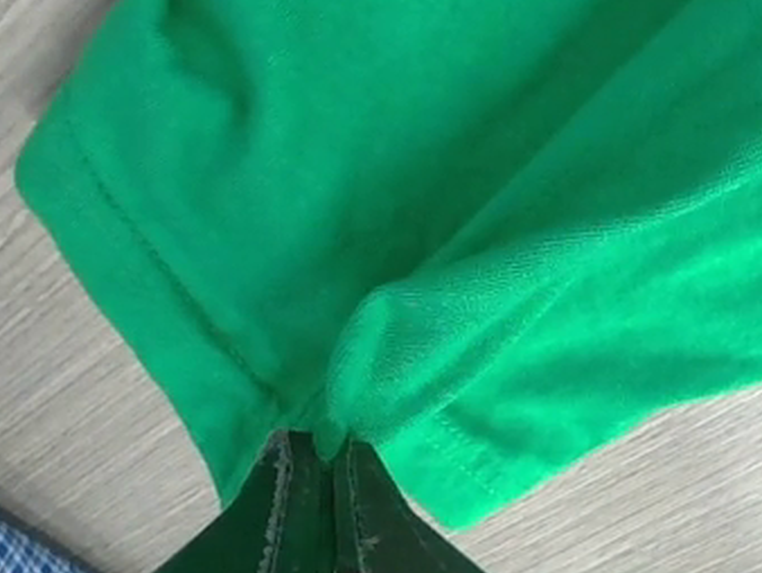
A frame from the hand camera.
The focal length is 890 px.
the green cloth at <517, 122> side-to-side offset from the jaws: 3.8 centimetres to the right
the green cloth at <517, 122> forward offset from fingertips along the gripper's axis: 6.2 centimetres
